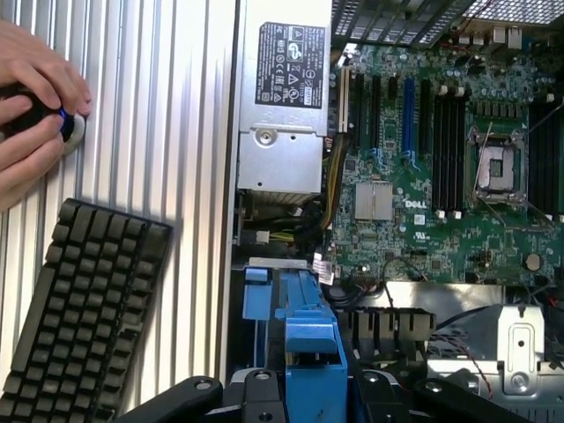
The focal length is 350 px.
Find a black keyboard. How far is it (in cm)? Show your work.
Location: (107, 255)
Edge pixels: (30, 307), (139, 340)
Span in pixels = √((139 - 30)² + (340 - 307)²) = 114 px
Real span ≈ 11.9 cm
Depth = focal length × real span / span in pixels = 350 × 11.9 / 114 = 36.5 cm
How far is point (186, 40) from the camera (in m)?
0.43
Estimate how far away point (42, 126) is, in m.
0.35
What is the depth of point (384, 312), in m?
0.33
